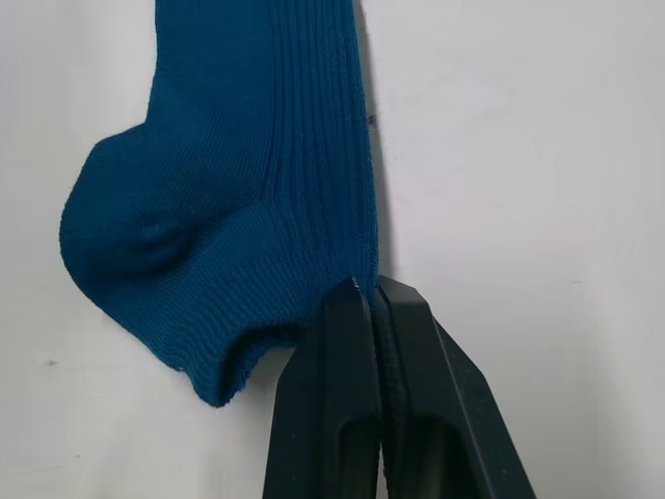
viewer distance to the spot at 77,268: 105 mm
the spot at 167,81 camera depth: 132 mm
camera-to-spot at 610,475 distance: 92 mm
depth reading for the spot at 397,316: 72 mm
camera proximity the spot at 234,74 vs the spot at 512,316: the spot at 512,316
